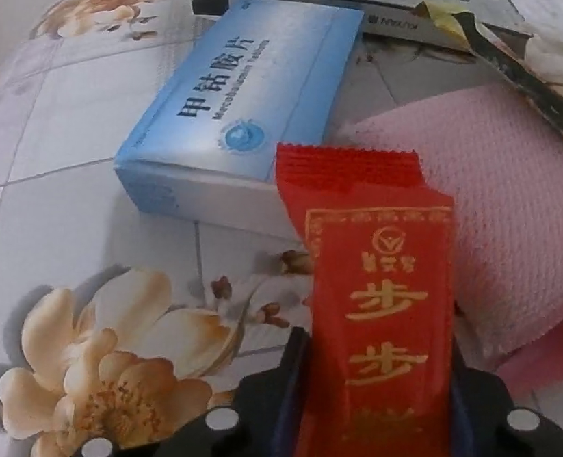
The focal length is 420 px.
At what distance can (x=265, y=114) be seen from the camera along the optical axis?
0.157 meters

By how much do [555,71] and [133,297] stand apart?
212 mm

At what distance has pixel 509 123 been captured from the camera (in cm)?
14.8

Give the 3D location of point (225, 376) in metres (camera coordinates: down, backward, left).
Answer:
(0.048, -0.132, 0.020)

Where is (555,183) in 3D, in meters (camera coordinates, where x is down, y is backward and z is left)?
(-0.018, -0.131, -0.100)

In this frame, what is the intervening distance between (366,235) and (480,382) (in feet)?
0.146

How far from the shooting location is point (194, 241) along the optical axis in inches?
6.43

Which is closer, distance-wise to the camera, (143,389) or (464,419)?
(464,419)

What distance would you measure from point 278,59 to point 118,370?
14.2 centimetres

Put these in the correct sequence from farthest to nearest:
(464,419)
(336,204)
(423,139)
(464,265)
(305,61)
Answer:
(305,61) → (423,139) → (464,265) → (336,204) → (464,419)

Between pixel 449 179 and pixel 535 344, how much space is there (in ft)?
0.223

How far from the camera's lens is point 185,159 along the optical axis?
144 millimetres

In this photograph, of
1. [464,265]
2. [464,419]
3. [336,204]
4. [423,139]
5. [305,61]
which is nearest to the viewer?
[464,419]

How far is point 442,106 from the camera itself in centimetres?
15.8

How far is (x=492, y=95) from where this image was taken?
0.159 metres

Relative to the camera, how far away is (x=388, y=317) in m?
0.094

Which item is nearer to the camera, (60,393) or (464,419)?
(464,419)

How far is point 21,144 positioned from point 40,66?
8.7 centimetres

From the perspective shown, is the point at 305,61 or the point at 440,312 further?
the point at 305,61

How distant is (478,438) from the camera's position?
0.222ft

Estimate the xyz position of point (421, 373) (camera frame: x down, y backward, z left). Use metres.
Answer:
(0.034, -0.089, -0.031)

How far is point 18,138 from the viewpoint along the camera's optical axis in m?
0.207

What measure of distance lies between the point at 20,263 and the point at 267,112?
0.409 feet
